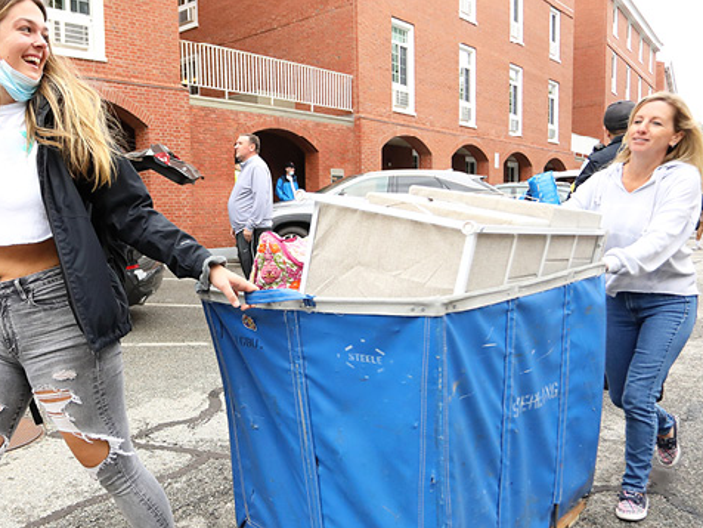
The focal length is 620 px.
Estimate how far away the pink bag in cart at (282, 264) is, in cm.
211.5
